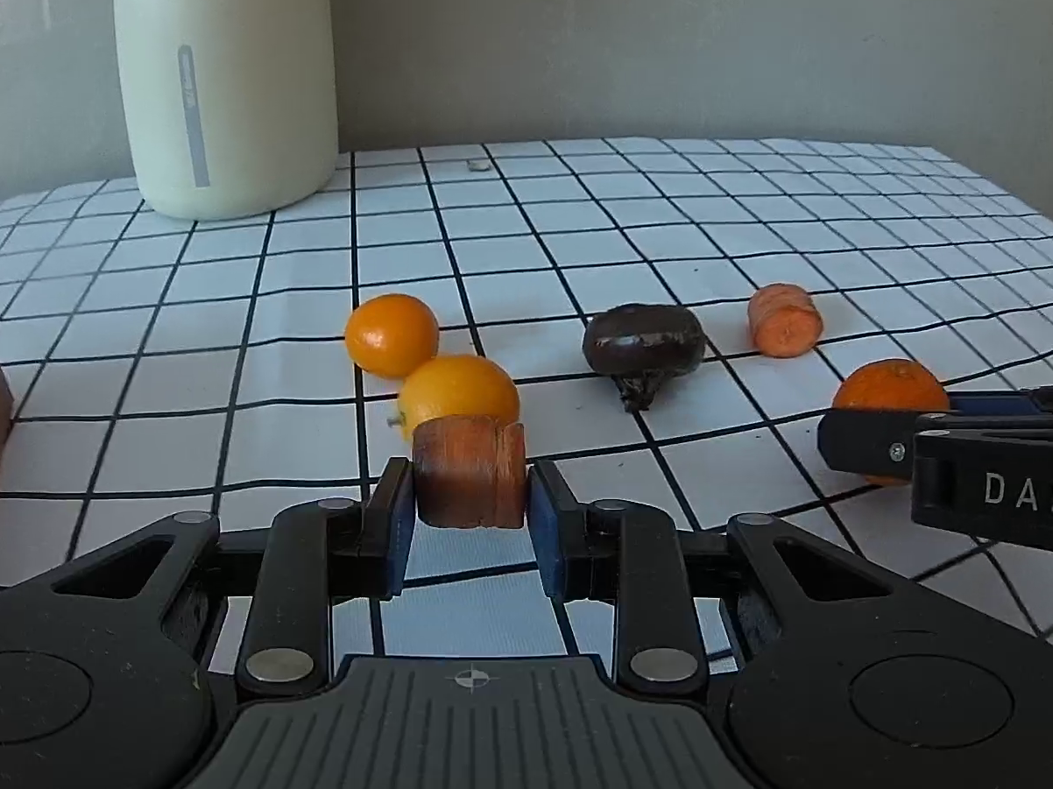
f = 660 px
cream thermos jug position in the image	(222, 63)
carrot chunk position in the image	(469, 472)
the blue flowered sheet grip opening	blue flowered sheet not found
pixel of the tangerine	(890, 393)
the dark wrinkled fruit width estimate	37 millimetres
